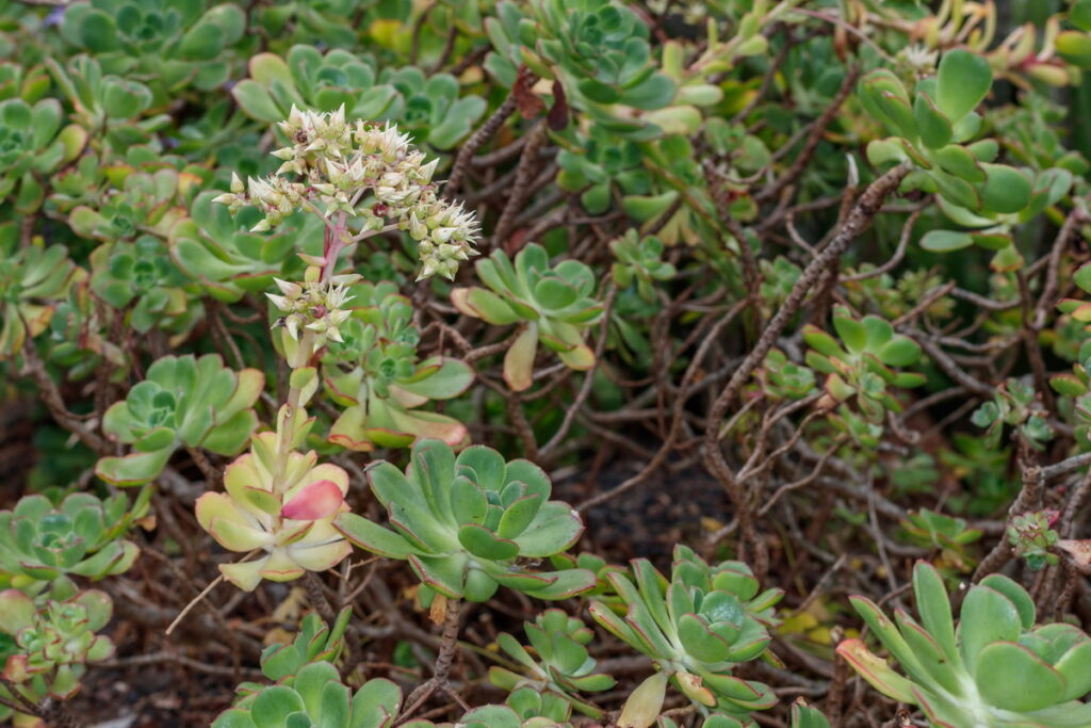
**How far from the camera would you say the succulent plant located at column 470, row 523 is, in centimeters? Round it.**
Approximately 70 centimetres

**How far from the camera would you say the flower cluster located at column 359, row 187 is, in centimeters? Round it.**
Approximately 69 centimetres

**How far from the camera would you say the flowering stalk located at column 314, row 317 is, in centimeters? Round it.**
Approximately 69 centimetres

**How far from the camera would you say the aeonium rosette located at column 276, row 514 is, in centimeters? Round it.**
Approximately 74 centimetres

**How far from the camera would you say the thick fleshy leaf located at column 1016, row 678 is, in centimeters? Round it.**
Approximately 64 centimetres

